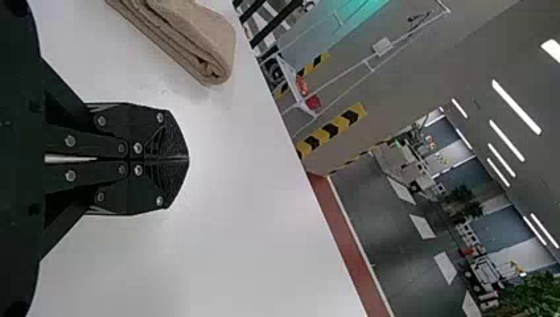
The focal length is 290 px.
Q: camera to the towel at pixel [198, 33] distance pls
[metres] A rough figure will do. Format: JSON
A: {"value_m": 0.4}
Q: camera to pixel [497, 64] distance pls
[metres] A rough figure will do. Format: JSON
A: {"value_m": 2.3}
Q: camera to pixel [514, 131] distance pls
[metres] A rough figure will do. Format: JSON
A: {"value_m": 6.0}
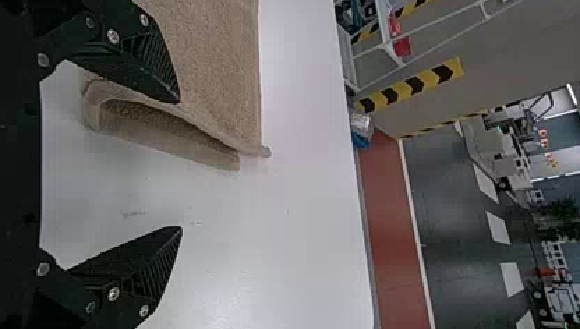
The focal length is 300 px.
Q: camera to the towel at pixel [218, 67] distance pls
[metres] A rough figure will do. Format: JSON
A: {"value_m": 0.3}
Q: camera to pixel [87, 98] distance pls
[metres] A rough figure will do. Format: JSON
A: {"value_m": 0.2}
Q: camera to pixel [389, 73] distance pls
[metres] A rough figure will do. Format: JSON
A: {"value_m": 2.2}
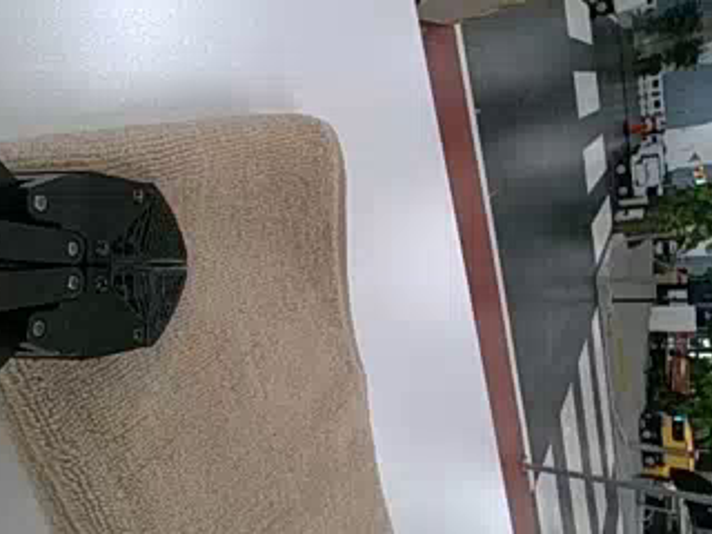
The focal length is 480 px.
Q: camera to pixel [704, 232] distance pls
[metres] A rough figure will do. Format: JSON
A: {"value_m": 7.6}
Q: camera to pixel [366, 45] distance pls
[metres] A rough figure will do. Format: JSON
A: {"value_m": 0.4}
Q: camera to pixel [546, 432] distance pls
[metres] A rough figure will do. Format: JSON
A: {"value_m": 3.8}
